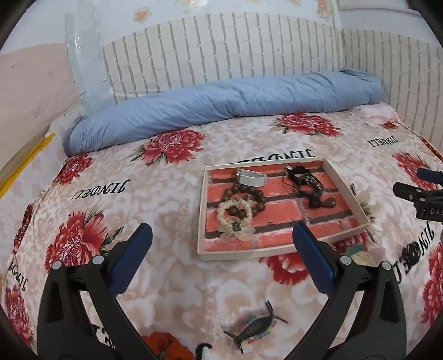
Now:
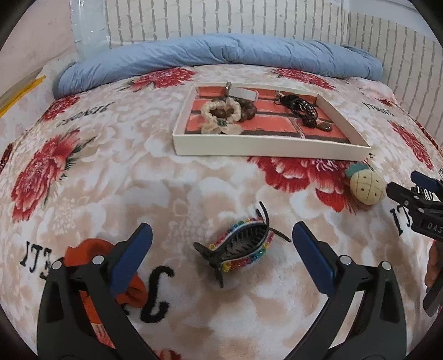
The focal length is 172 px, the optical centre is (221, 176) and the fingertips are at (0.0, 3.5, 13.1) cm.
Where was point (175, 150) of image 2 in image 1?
[200, 257]
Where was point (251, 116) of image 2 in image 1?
[261, 209]
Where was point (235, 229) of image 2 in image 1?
[250, 322]
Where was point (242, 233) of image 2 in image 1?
[255, 323]
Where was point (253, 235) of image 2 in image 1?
[262, 322]
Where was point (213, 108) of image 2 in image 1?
[227, 208]
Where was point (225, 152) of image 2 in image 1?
[241, 258]
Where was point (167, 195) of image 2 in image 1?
[200, 296]
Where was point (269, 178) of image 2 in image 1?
[276, 275]
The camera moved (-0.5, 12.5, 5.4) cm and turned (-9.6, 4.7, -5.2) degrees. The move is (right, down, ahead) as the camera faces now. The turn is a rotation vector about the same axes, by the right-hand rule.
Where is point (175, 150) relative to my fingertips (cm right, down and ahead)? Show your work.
Same point in image 1: (200, 257)
Lens distortion: too large to triangulate
Estimated depth: about 22.6 cm
Right of the camera: about -6.2 cm
Down from the camera: about -3.6 cm
From the fingertips = (right, down, depth) - fingertips = (-6.2, -3.6, 22.6) - (0.0, 3.5, 13.1) = (-6.2, -7.1, 9.5) cm
Is that point where the fingertips would close? no
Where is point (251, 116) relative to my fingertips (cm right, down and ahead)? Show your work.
Same point in image 1: (261, 209)
Lens distortion: too large to triangulate
Estimated depth: about 29.6 cm
Right of the camera: about 5.5 cm
Down from the camera: about -11.0 cm
From the fingertips = (right, down, depth) - fingertips = (5.5, -11.0, 29.6) - (0.0, 3.5, 13.1) = (5.5, -14.5, 16.5) cm
Is that point where the fingertips would close? no
